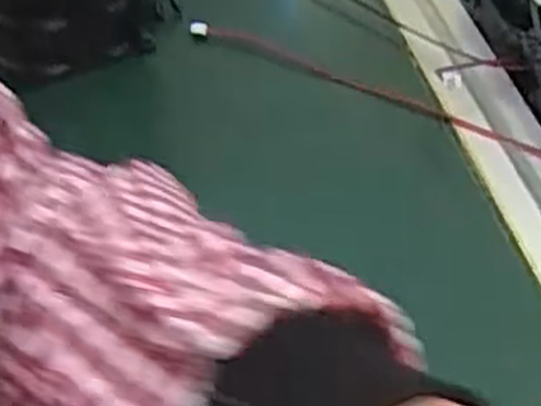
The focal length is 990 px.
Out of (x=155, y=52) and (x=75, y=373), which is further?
(x=155, y=52)

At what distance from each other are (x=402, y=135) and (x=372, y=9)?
106mm

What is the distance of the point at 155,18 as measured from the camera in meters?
0.550

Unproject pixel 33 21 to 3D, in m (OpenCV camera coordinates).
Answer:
(-0.119, -0.092, 0.508)

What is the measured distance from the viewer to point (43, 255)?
0.276 m

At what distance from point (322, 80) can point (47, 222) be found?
26.8 cm

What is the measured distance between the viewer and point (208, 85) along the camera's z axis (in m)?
0.552

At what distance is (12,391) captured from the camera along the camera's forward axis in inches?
11.91

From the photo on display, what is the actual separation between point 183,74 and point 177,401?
0.341 metres

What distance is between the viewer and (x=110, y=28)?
0.529 meters

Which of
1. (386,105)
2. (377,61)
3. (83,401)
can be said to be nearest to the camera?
(83,401)

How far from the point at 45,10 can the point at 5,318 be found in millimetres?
251

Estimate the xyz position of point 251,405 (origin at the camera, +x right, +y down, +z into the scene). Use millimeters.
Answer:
(-4, 46, 224)

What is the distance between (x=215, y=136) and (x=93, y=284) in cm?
27.8

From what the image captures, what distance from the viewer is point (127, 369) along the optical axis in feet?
0.816

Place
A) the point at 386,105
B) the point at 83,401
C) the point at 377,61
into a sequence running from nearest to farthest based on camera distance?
the point at 83,401
the point at 386,105
the point at 377,61

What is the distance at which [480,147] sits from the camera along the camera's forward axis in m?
0.483

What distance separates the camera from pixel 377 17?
567 mm

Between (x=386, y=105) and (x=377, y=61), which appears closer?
(x=386, y=105)

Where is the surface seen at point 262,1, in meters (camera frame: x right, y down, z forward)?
(-0.005, -0.130, 0.647)

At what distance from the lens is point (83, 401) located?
0.242 metres
